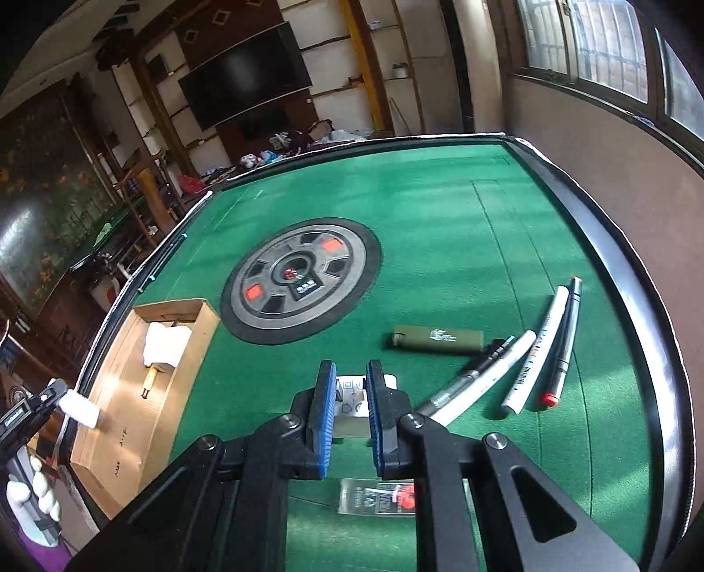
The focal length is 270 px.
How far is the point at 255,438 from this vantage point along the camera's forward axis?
64 millimetres

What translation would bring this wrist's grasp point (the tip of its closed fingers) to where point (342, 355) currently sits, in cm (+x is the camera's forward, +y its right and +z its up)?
(12.5, -0.9, -2.0)

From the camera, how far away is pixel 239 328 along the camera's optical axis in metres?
0.313

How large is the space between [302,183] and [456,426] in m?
0.559

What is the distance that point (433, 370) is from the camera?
0.724 ft

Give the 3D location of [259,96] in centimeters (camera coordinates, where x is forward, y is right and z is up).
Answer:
(182.0, -81.6, 178.3)

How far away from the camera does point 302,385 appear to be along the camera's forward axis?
24.3 cm

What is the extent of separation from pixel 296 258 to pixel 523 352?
306 millimetres

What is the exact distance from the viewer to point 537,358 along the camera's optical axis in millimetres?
186

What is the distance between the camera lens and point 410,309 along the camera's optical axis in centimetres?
27.0

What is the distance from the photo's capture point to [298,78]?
5.557 ft

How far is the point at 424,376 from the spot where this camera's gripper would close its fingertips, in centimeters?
11.3

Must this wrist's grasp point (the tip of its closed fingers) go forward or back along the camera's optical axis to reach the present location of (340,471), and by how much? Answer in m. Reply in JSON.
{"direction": "forward", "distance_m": 0.051}

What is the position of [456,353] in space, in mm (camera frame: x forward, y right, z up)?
(222, 92, -51)

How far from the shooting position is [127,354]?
1.091 ft

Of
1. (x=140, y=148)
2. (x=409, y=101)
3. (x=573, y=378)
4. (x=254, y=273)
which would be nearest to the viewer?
(x=573, y=378)

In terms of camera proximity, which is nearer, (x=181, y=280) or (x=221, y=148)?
(x=181, y=280)

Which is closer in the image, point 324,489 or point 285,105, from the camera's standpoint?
point 324,489

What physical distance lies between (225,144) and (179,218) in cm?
134.9

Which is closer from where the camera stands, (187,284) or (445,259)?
(445,259)

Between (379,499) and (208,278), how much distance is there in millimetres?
406

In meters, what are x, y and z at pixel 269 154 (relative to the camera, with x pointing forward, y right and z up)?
(2.224, -0.767, 1.343)

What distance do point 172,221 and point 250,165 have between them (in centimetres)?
120.5

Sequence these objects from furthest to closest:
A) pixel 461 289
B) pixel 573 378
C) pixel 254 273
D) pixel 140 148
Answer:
pixel 140 148 → pixel 254 273 → pixel 461 289 → pixel 573 378

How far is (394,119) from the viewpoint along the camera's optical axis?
76.12 inches

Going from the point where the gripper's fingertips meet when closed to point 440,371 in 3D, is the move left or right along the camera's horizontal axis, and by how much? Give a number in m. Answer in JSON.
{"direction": "right", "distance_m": 0.075}

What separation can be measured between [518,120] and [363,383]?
7.013 feet
